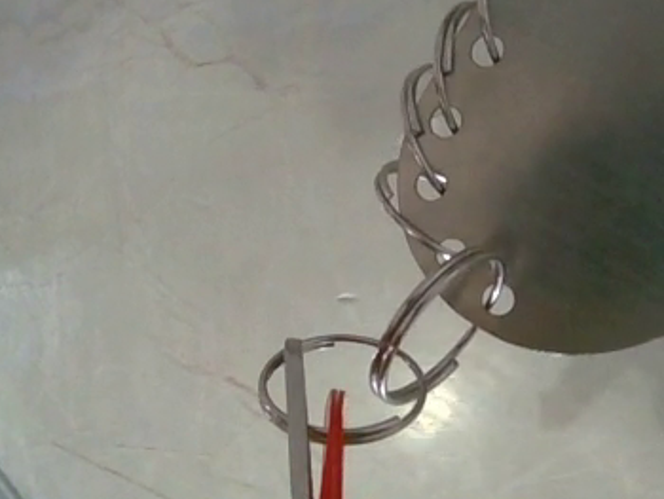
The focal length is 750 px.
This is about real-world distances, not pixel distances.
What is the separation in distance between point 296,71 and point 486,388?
0.237 feet

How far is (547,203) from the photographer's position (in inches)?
4.83

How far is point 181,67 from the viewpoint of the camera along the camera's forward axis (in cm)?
16.9

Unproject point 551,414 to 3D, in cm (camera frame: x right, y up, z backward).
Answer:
(3.8, -2.9, -13.0)

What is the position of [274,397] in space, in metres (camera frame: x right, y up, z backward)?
(-0.013, -0.033, -0.165)

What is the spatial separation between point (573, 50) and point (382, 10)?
0.038m

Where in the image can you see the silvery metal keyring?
[661, 99]

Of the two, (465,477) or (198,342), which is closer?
(465,477)

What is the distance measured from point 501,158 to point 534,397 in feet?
0.138

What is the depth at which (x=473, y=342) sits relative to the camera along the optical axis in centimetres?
13.7

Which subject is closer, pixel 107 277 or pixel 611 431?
pixel 611 431

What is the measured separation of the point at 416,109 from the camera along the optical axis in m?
0.137

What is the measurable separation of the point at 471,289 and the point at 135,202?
0.296 feet

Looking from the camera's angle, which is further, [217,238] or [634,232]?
[217,238]

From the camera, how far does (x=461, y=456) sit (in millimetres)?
140

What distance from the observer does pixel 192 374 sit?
0.583 ft

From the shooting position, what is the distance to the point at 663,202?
11.4cm

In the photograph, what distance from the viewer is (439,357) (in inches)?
5.54
